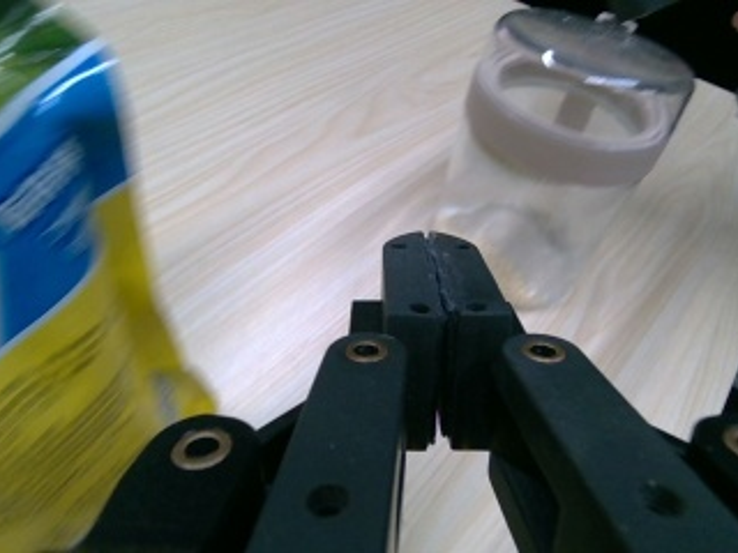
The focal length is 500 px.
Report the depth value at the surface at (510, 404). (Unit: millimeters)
69 millimeters.
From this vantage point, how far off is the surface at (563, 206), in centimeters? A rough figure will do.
19 centimeters.
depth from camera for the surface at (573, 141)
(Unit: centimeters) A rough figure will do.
17 centimeters.
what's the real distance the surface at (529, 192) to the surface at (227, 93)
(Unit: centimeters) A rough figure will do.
23 centimeters.
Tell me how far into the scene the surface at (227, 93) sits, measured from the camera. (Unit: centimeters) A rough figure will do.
34 centimeters.
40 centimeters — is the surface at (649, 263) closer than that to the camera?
Yes.
